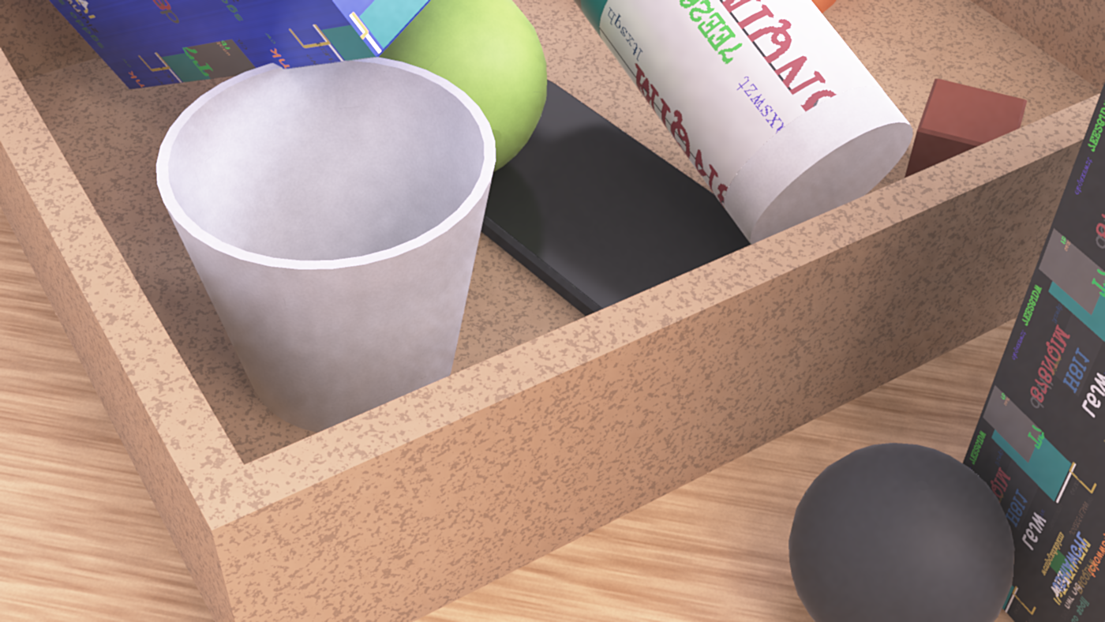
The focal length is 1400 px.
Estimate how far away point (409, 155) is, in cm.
42.6
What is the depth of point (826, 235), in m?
0.38
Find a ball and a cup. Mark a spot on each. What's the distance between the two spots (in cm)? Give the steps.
Ball: at (900, 540), depth ≈ 33.6 cm
Cup: at (333, 200), depth ≈ 44.0 cm
Difference in the image plane ≈ 17.7 cm
Depth difference = 44.0 − 33.6 = 10.4 cm
Distance = √(difference in the image plane² + depth difference²) = √(17.7² + 10.4²) = 20.5 cm
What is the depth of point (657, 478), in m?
0.40
